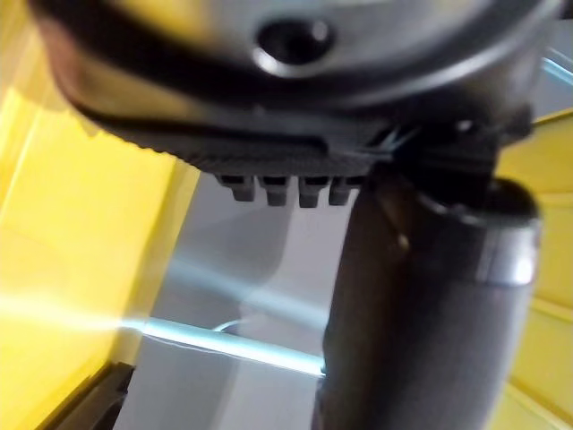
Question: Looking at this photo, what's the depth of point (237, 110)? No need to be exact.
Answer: around 5 centimetres

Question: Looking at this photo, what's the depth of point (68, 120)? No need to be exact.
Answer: around 17 centimetres

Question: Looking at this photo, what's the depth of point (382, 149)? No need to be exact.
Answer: around 6 centimetres

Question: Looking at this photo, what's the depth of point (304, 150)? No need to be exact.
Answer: around 6 centimetres

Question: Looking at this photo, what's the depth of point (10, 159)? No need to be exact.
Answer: around 13 centimetres

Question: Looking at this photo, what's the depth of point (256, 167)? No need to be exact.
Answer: around 7 centimetres

